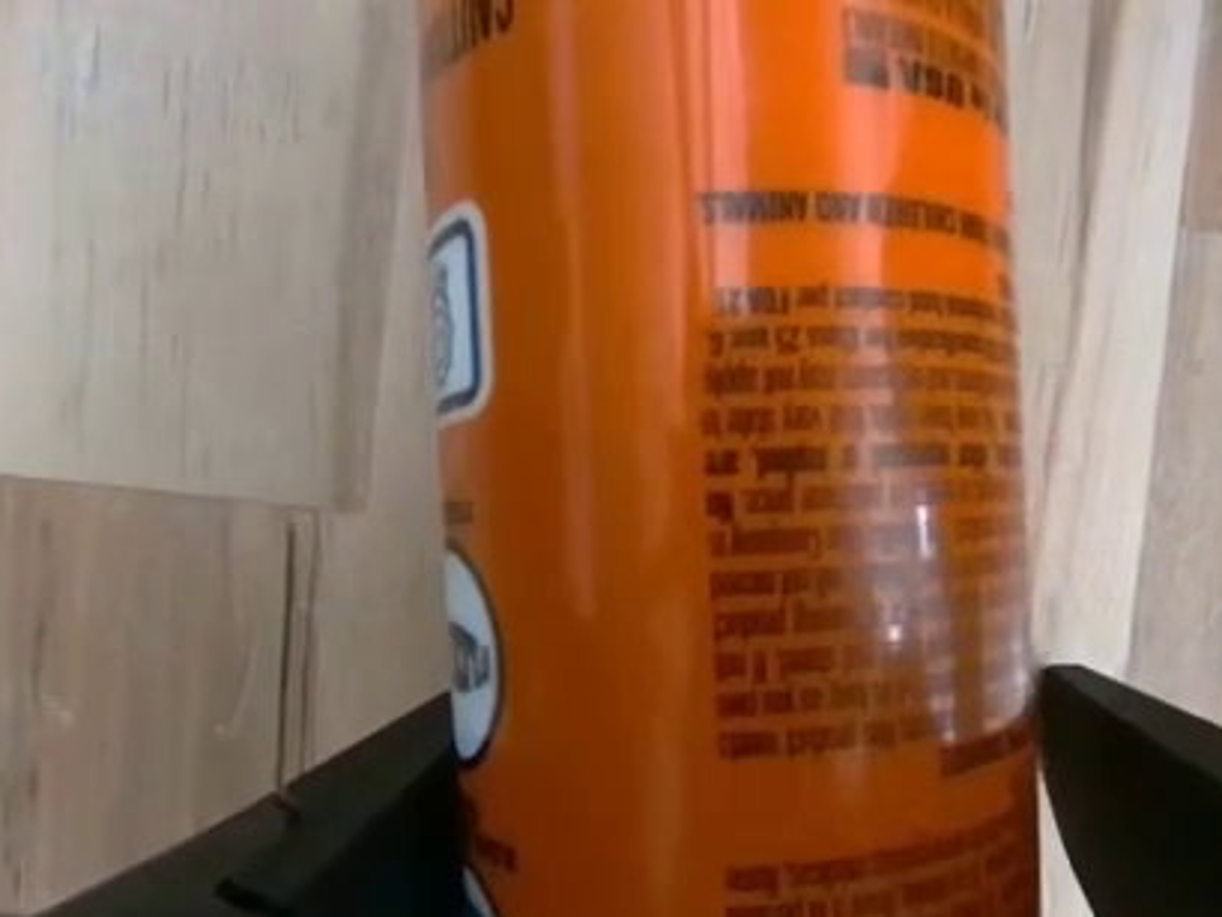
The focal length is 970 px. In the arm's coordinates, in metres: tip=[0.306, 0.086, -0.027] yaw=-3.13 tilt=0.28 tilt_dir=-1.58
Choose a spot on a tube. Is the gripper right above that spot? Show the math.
Tube: at (733, 449)
Where the gripper would land: (806, 702)
Gap right in the image ≈ -0.010 m
Gap up in the image ≈ 0.028 m
Image right, in the arm's axes = (cos(yaw), sin(yaw)) = (cos(-3.13), sin(-3.13)) = (-1.000, -0.012)
Image up, in the arm's axes = (-sin(yaw), cos(yaw)) = (0.012, -1.000)
Move = gap right × image right + gap up × image up = -0.010 × (-1.000, -0.012) + 0.028 × (0.012, -1.000) = (0.010, -0.028) m
Target = tip + move = (0.306, 0.086) + (0.010, -0.028) = (0.316, 0.058) m
Distance to move = √(0.010² + (-0.028)²) = 0.030 m
Lined up (within 0.02 m)? 0.030 ≥ 0.02, so no
